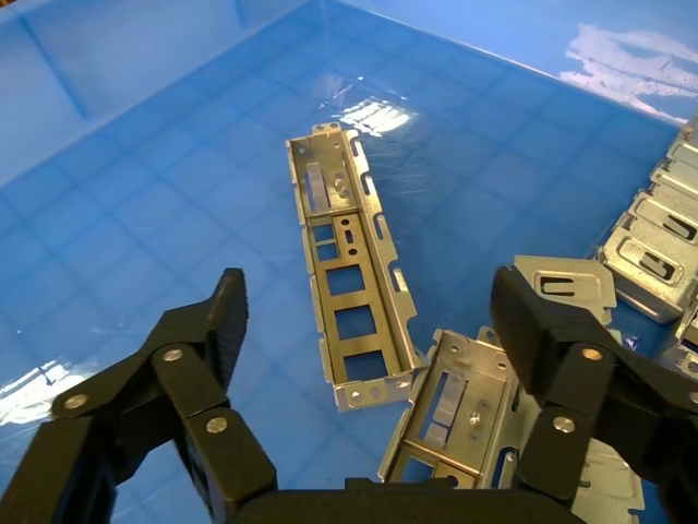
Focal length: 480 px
Estimate how far the blue bin near (x=40, y=98) lies from the point at (x=350, y=438) in the physical scene. I need it in inches. No need to be exact. Don't use digits. ten inches
How far does the camera sit from the point at (x=528, y=201), in inches? No need to be exact. Don't use digits. nine inches
Could you check if the blue bin near (x=40, y=98) is closer to the camera than 20 inches? yes
In three-dimensional space, how far apart are the point at (x=528, y=201) and the point at (x=167, y=348), in inches? No need to be exact. Don't use digits. seven inches
What's the spatial distance between the point at (x=200, y=280) and the point at (x=154, y=206), in inches? No need to be exact. Don't use digits. two inches
What's the distance to the point at (x=354, y=207) from the camera position, in inches? No need to be exact. Don't use digits. eight inches
Check whether the point at (x=350, y=438) lies at a greater depth than the point at (x=167, y=348). yes
How far back from the lens is the point at (x=303, y=117), in inches? No need to be exact. Don't use digits. eleven inches
